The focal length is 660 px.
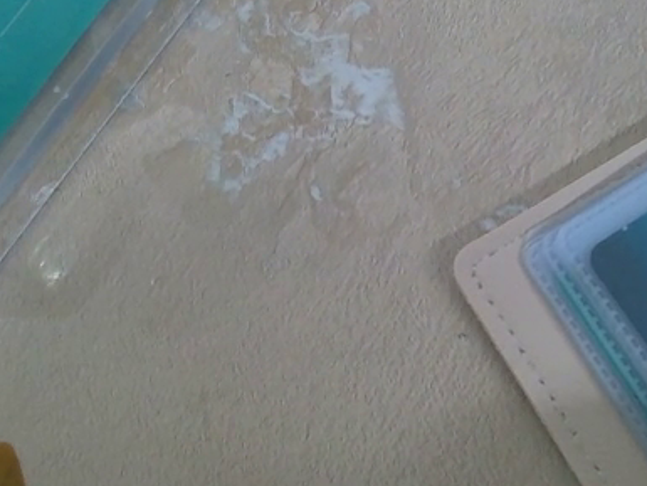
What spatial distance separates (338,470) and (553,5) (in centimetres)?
9.5

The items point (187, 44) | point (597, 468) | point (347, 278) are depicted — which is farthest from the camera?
point (187, 44)

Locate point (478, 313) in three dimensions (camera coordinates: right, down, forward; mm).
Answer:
(26, 12, 112)

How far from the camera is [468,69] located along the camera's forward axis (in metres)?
0.125

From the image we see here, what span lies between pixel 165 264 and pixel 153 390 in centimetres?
2.5

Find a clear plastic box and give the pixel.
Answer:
(57, 76)

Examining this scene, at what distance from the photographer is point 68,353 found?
0.134 m

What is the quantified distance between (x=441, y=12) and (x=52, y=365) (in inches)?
4.17

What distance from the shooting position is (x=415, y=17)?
5.13 inches

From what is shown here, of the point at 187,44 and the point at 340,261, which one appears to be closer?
the point at 340,261

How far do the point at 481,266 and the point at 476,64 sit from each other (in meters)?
0.040

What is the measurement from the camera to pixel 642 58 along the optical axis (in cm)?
11.7

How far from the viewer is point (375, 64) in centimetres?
13.0

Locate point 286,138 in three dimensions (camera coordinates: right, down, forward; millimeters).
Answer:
(-7, -21, 132)

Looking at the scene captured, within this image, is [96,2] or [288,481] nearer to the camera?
[288,481]

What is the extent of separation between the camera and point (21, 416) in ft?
0.439

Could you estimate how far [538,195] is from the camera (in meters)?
0.116

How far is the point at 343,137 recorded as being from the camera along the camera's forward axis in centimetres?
12.9
